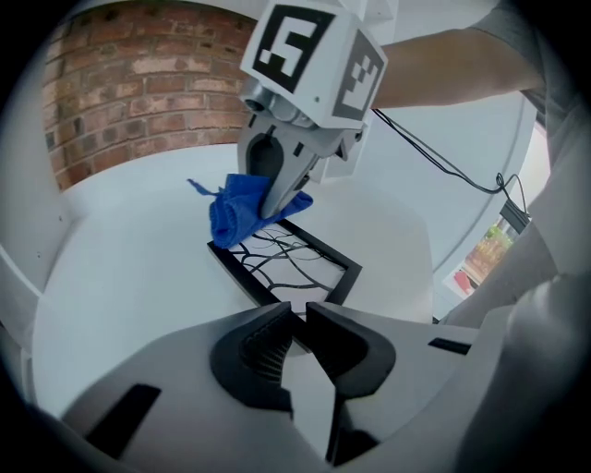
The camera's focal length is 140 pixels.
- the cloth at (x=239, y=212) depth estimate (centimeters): 12.8
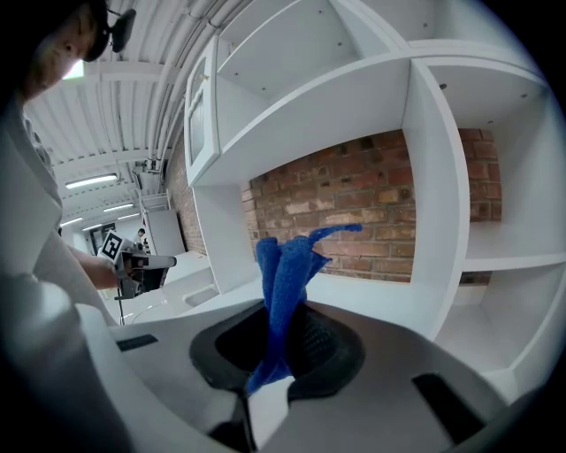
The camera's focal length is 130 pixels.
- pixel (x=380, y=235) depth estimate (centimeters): 37.6
